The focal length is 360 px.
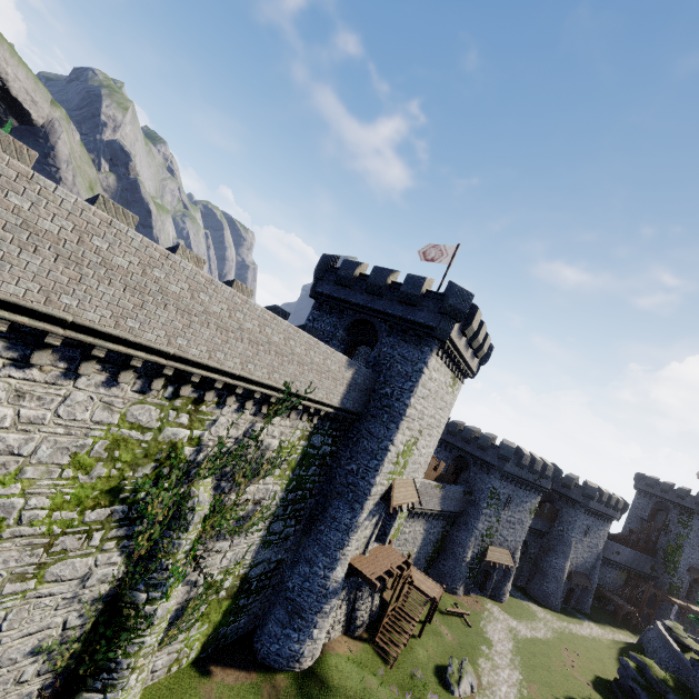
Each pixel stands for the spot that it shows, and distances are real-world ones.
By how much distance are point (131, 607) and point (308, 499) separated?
9.98 metres

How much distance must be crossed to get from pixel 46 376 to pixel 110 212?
6.14m

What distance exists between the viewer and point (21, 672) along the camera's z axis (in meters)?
10.5

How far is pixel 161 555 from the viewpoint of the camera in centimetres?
1265

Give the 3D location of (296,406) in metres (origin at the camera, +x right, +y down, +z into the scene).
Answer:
(-2.48, 2.67, 16.64)

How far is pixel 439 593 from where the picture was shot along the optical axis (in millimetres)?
28687

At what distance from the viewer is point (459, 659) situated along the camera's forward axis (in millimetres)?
27142

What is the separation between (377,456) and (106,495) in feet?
43.7

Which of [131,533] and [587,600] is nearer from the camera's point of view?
[131,533]

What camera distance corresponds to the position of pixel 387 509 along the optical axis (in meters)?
25.6

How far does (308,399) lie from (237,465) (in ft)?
13.7

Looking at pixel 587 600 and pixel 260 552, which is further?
pixel 587 600

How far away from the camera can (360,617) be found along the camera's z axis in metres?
24.4

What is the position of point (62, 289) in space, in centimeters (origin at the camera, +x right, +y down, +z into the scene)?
(-641, -134, 803)

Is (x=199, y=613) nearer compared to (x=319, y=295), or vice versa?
(x=199, y=613)

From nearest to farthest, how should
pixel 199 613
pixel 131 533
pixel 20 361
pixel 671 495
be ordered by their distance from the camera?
pixel 20 361
pixel 131 533
pixel 199 613
pixel 671 495

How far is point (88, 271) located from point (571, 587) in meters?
66.3

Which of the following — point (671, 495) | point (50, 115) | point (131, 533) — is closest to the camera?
point (131, 533)

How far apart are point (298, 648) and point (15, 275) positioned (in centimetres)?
2107

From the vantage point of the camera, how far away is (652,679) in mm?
31476

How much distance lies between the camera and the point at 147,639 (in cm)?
1254

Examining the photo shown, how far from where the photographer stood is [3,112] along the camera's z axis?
69034 millimetres

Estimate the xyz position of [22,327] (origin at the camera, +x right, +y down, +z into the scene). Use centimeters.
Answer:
(-735, -49, 808)
